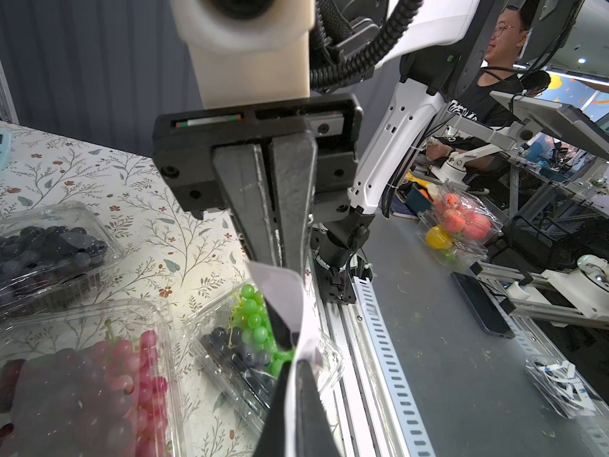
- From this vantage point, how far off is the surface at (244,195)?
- About 3.9 in
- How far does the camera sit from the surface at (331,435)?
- About 2.5 in
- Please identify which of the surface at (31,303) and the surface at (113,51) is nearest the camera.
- The surface at (31,303)
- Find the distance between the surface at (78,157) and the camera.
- About 20.9 in
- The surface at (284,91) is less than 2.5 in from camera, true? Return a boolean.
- False
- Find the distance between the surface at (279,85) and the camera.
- About 4.4 in
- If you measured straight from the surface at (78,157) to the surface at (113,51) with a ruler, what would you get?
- About 9.1 in
